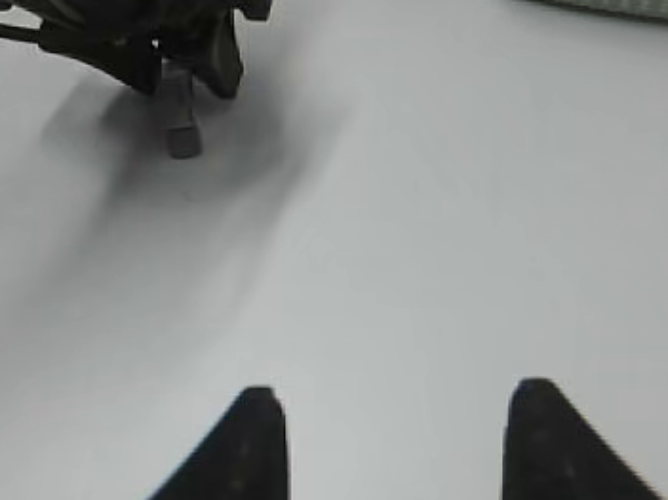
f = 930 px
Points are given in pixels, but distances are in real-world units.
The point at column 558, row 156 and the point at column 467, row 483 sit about 17.6 cm from each other.
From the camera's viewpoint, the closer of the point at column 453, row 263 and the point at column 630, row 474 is the point at column 630, row 474.
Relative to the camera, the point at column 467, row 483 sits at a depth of 34.5 cm.
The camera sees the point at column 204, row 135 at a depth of 47.3 cm.
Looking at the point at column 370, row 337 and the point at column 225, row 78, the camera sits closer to the point at column 370, row 337.
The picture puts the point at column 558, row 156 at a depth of 44.5 cm.
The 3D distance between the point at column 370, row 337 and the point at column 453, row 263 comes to 5.3 cm.
